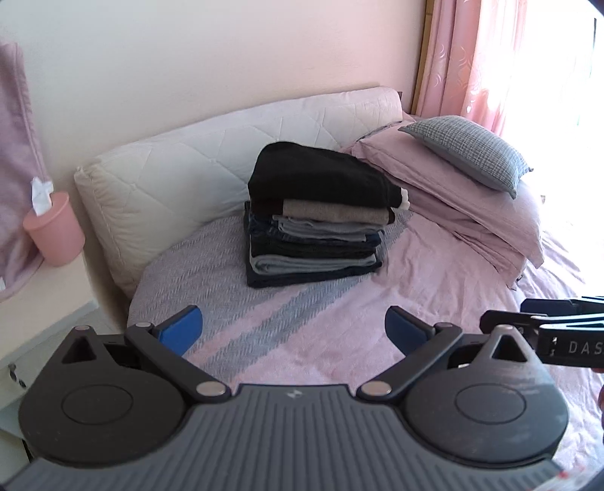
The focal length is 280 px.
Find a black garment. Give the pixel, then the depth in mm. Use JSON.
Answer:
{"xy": [317, 173], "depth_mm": 508}

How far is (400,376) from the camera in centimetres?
6.3

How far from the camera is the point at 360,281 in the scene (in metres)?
0.647

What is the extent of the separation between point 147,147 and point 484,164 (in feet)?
3.010

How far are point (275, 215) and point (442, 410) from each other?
1.622 ft

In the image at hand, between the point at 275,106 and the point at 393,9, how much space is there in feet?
3.310

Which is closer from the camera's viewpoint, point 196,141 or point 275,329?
point 275,329

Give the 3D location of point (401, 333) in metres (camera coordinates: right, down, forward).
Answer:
(0.047, 0.042, 0.113)

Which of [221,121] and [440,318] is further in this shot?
[221,121]

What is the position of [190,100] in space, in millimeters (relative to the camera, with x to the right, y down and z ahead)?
(-283, -377, 655)

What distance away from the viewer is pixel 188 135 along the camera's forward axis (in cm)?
64.9

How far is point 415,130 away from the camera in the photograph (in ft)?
2.649

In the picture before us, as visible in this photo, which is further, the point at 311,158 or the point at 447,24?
the point at 447,24

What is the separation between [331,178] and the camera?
1.667ft

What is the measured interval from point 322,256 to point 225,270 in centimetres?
22.6

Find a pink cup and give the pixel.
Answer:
(52, 227)

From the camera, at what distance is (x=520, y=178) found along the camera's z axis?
0.754 metres

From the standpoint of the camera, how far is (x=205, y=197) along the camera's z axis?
0.692 m

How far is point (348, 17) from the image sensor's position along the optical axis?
893 millimetres
